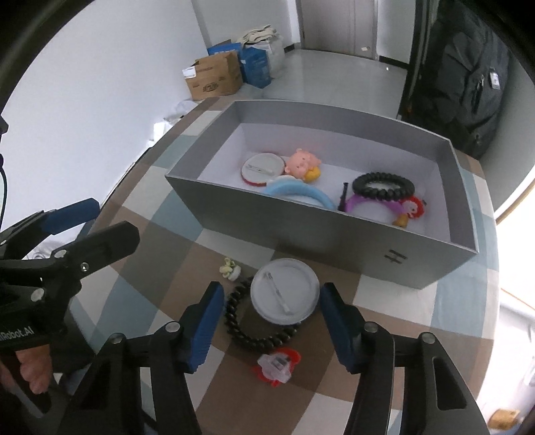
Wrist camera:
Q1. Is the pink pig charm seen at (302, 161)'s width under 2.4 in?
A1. yes

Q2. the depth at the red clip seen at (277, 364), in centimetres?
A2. about 9.9 cm

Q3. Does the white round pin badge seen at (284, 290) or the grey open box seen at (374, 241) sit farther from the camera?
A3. the white round pin badge

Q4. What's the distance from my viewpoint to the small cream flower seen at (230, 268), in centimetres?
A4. about 13.6 cm

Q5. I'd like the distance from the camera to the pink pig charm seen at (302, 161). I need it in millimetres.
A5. about 155 mm

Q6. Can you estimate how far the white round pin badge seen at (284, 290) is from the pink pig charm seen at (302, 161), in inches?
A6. about 3.9 in

